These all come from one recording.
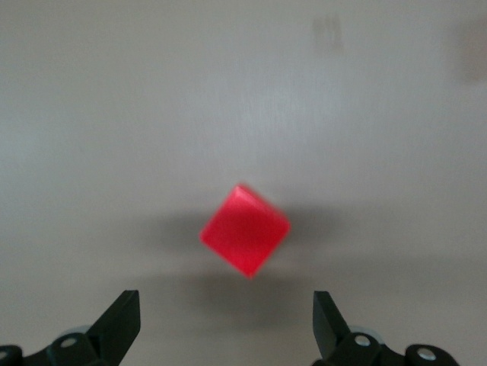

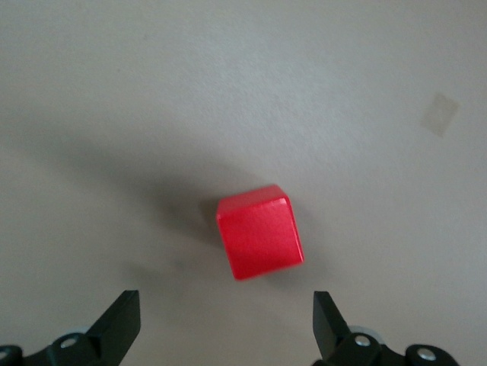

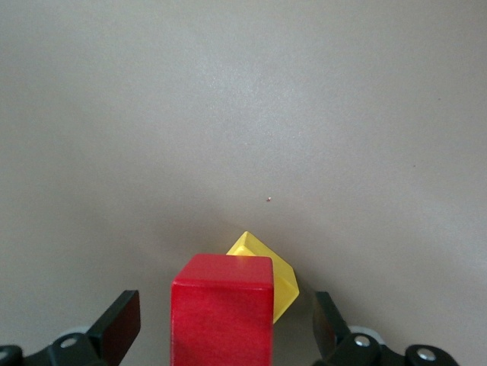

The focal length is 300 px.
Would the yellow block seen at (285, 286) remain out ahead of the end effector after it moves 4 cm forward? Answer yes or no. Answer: No.
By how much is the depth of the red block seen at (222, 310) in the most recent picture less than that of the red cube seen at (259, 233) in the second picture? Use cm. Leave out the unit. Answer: 5.4
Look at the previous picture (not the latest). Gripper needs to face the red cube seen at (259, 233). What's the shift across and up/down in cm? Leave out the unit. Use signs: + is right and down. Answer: [+1.9, -2.9]
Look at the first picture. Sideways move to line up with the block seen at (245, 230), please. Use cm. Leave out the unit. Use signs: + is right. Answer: +1.0
